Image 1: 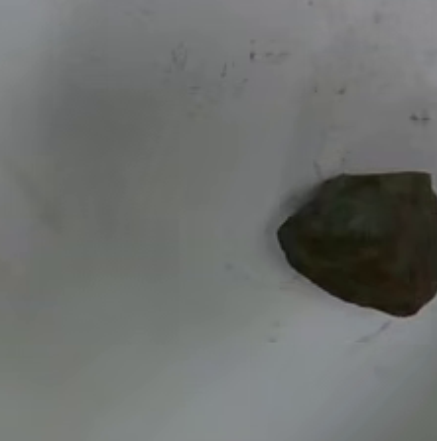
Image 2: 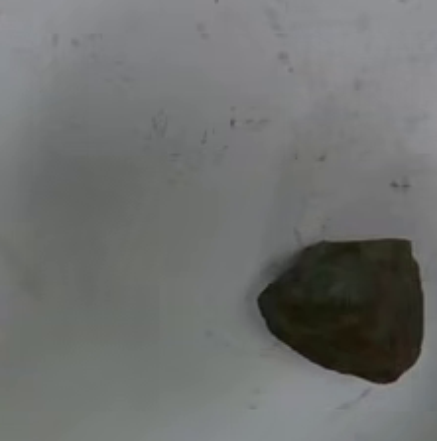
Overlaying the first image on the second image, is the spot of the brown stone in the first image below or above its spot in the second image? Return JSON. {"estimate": "above"}
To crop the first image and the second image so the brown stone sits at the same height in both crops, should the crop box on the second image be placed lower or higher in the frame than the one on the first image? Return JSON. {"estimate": "lower"}
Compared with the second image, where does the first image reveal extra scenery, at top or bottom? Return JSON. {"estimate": "bottom"}
